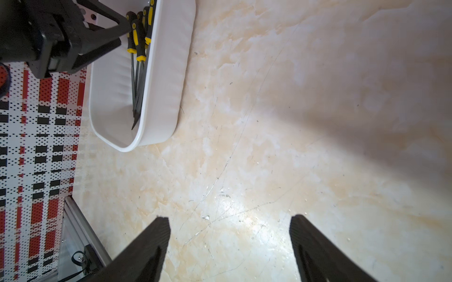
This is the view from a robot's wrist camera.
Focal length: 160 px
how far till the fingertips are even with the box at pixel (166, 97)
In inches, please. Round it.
The approach-axis offset between the TCP and the box at pixel (166, 97) is 6 in.

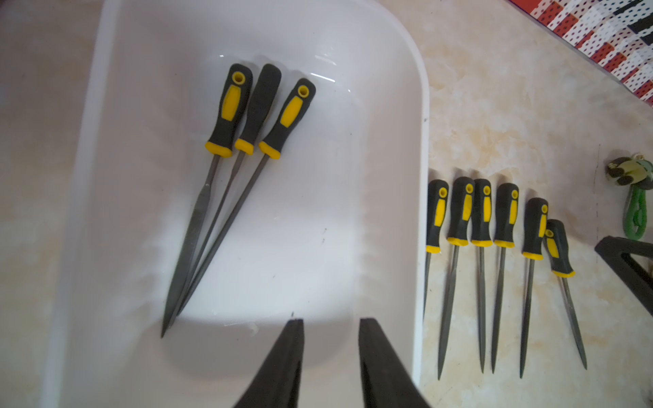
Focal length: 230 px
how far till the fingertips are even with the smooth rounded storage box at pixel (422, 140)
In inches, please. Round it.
The approach-axis offset between the TCP and the smooth rounded storage box at pixel (422, 140) is 3 in.

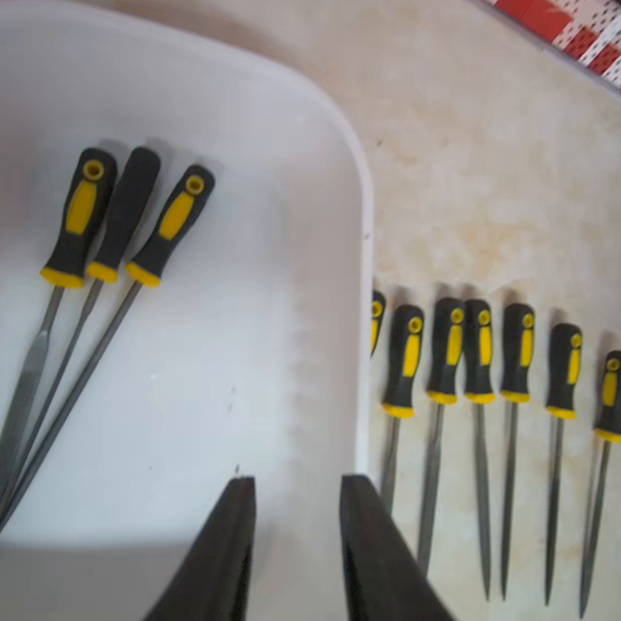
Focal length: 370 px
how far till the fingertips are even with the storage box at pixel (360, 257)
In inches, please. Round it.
The approach-axis offset between the TCP and the storage box at pixel (360, 257) is 3 in.

